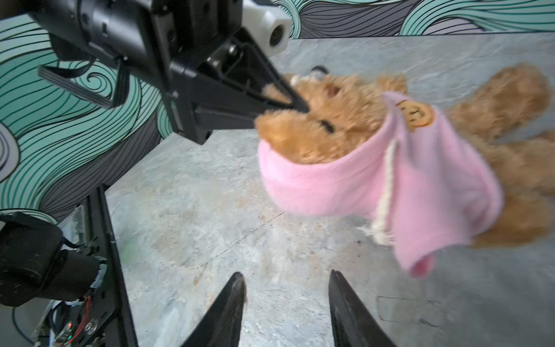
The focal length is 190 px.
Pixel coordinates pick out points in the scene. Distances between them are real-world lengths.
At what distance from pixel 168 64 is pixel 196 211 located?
0.960 ft

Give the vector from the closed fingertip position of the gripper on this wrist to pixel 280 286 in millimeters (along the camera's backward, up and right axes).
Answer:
(-140, -79, -5)

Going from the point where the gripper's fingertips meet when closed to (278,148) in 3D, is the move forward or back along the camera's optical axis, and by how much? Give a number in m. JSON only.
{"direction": "forward", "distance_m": 0.031}

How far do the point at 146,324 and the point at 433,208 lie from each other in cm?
36.3

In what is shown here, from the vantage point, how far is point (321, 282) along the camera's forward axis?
8.70 inches

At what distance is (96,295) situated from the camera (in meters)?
0.313

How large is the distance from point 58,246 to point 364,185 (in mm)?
427

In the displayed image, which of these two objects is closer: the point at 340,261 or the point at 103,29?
the point at 103,29

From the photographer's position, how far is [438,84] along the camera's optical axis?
326mm

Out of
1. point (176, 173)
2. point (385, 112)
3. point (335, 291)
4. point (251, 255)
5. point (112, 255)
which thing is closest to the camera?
point (335, 291)

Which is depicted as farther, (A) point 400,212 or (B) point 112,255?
(B) point 112,255

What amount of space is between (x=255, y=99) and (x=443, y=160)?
0.134 meters

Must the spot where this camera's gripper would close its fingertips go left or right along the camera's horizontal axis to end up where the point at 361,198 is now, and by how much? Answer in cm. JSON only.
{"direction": "right", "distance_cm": 5.2}

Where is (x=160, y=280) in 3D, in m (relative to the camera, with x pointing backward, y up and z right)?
(-0.299, -0.158, -0.192)

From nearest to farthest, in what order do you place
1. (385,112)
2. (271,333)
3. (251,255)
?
1. (385,112)
2. (271,333)
3. (251,255)

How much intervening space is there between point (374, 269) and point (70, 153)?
0.712 m

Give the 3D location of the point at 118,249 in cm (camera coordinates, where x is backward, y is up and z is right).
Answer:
(-37.3, -14.2, -32.1)

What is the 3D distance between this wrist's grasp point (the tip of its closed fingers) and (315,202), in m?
0.053

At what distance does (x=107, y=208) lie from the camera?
1.541 feet

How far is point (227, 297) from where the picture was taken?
0.074 m

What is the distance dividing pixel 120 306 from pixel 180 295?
4.32 inches

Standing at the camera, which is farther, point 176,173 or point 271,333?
point 176,173

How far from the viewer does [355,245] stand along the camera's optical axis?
0.231 metres

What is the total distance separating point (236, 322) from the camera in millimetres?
82

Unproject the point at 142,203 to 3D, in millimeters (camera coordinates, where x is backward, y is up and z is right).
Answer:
(-433, -67, -317)

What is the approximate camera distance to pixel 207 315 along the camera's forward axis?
2.62 inches

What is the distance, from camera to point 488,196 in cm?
12.6
